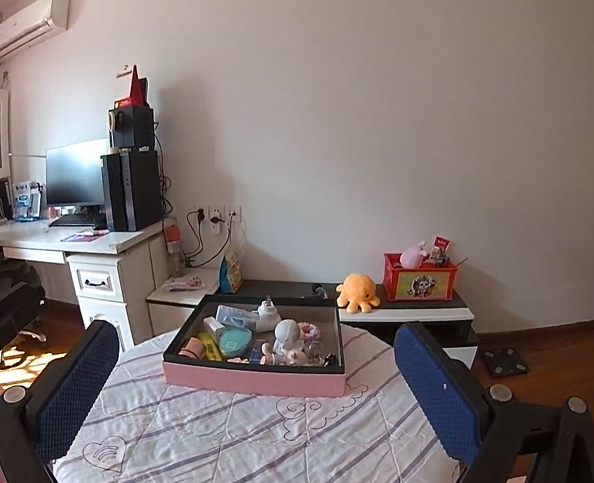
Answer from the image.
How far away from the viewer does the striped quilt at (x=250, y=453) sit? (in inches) roughly 13.8 in
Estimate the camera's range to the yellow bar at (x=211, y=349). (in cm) roughly 55.1 cm
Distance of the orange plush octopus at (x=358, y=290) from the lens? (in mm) roughly 1385 mm
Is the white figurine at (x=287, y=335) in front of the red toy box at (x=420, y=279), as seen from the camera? yes
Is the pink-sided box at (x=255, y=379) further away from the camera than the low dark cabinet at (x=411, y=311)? no
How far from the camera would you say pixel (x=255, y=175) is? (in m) roughly 1.603 m
